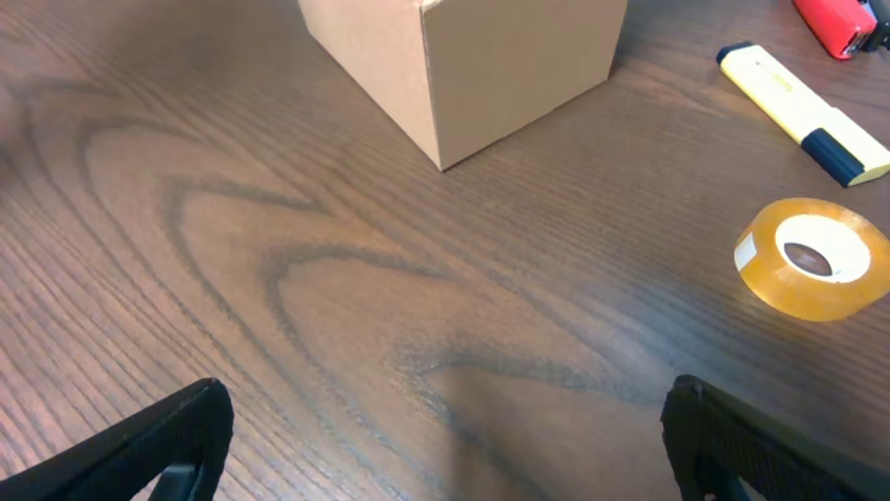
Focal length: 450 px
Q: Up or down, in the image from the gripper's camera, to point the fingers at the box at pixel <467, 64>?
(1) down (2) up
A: (2)
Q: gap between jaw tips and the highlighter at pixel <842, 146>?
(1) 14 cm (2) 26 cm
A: (2)
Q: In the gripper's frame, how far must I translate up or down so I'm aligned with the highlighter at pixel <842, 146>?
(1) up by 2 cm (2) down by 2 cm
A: (1)
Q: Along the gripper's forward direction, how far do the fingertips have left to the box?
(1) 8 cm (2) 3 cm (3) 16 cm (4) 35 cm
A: (3)
